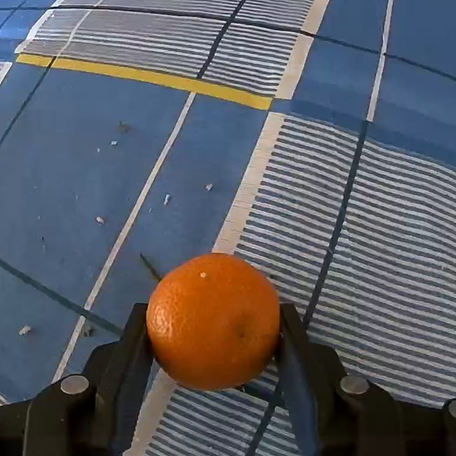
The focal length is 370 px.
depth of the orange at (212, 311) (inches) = 4
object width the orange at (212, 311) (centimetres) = 4
